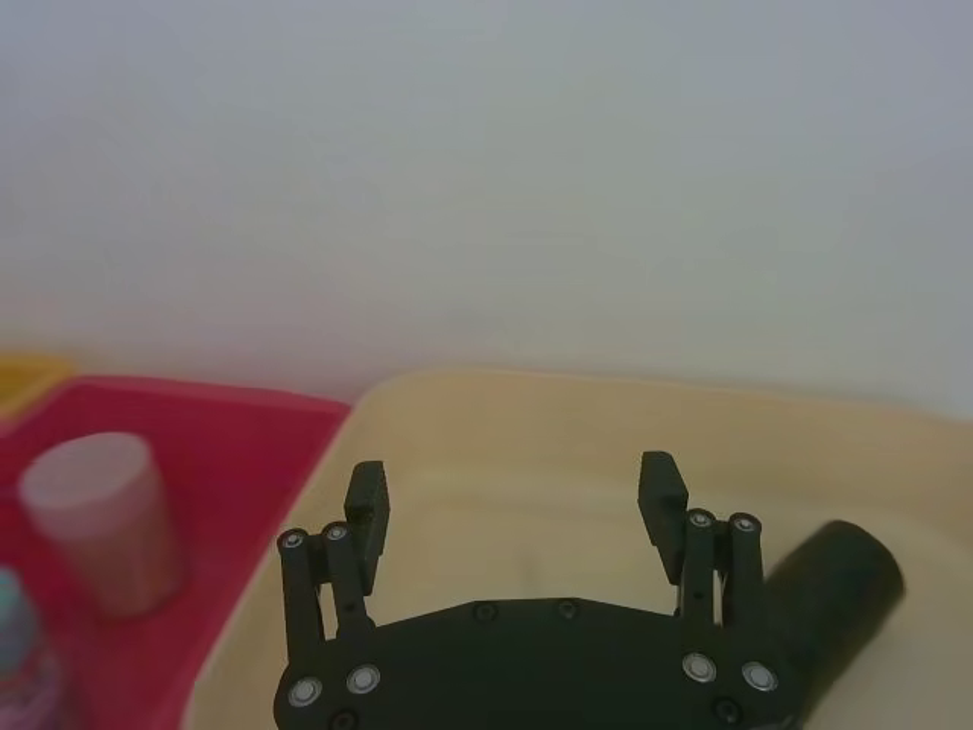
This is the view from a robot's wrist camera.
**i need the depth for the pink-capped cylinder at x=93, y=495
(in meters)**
It's roughly 0.248 meters from the lens.

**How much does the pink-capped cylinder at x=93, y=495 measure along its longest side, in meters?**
It's 0.087 meters long.

